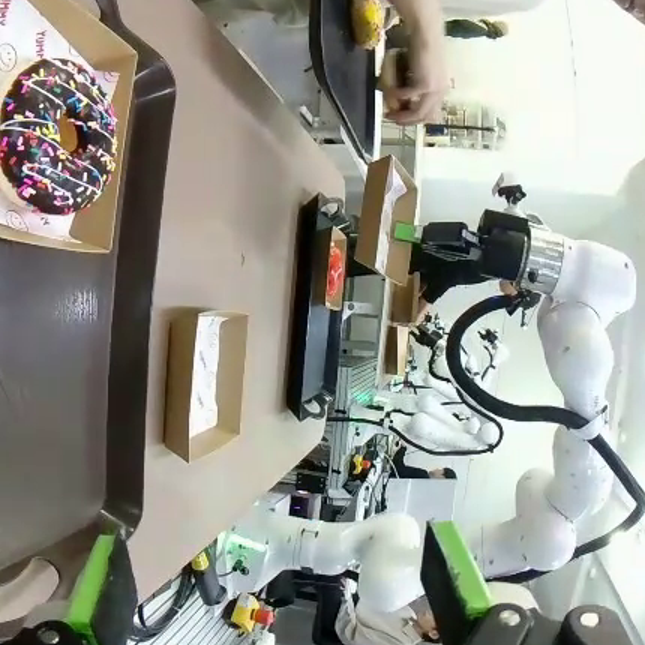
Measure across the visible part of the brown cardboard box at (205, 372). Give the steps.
Actual size ≈ 15.7 cm
Opposite edges: (200, 456), (210, 310)
Size in pixels = √((210 − 200)² + (456 − 310)²) = 146 px
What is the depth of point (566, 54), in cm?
385.8
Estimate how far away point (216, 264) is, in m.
0.610
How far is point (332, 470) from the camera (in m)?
2.685
